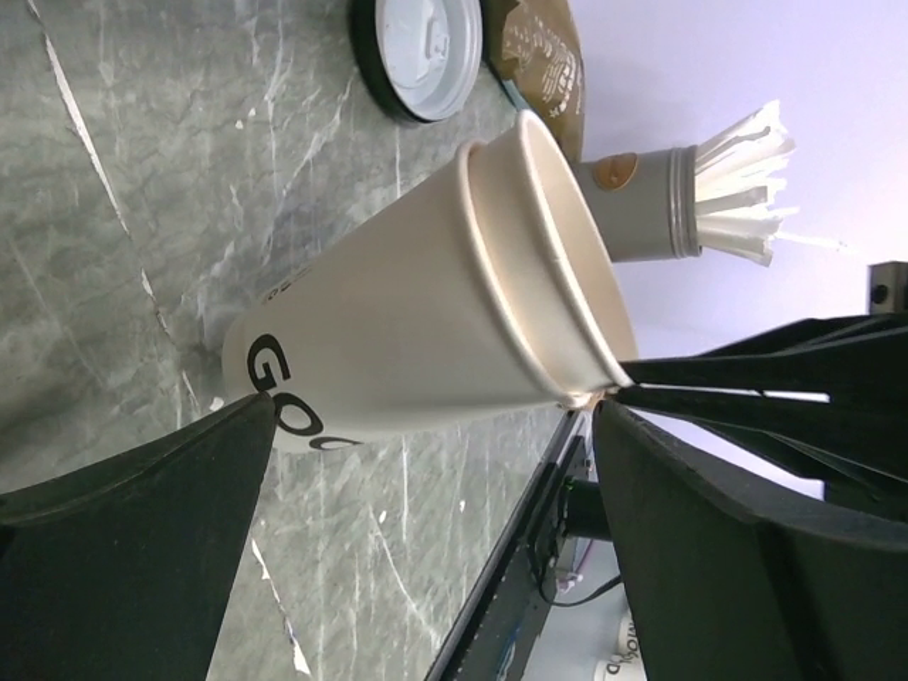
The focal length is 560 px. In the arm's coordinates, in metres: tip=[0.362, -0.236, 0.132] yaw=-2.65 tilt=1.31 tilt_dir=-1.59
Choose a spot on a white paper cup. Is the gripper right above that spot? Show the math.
White paper cup: at (405, 332)
Spot straight below the gripper: (153, 405)
Offset right in the picture ~ -0.003 m
Offset up in the picture ~ 0.021 m
Picture right, in the arm's axes = (cos(yaw), sin(yaw)) = (cos(-2.65), sin(-2.65)) = (-0.882, -0.472)
Picture up, in the arm's axes = (-sin(yaw), cos(yaw)) = (0.472, -0.882)
Move = offset right * picture right + offset up * picture up = -0.003 * (-0.882, -0.472) + 0.021 * (0.472, -0.882) = (0.013, -0.017) m
New position = tip + move = (0.362, -0.236) + (0.013, -0.017) = (0.375, -0.253) m
Distance to move = sqrt(0.013**2 + (-0.017)**2) = 0.021 m
Lined up (within 0.02 m)? 0.021 >= 0.02, so no
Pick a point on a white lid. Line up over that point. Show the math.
White lid: at (430, 39)
Spot straight below the gripper: (153, 405)
Offset right in the picture ~ 0.137 m
Offset up in the picture ~ 0.225 m
Picture right, in the arm's axes = (cos(yaw), sin(yaw)) = (cos(-2.65), sin(-2.65)) = (-0.882, -0.472)
Picture up, in the arm's axes = (-sin(yaw), cos(yaw)) = (0.472, -0.882)
Move = offset right * picture right + offset up * picture up = 0.137 * (-0.882, -0.472) + 0.225 * (0.472, -0.882) = (-0.015, -0.263) m
New position = tip + move = (0.362, -0.236) + (-0.015, -0.263) = (0.347, -0.499) m
Distance to move = sqrt((-0.015)**2 + (-0.263)**2) = 0.263 m
Lined up already (within 0.02 m)? 0.263 >= 0.02, so no
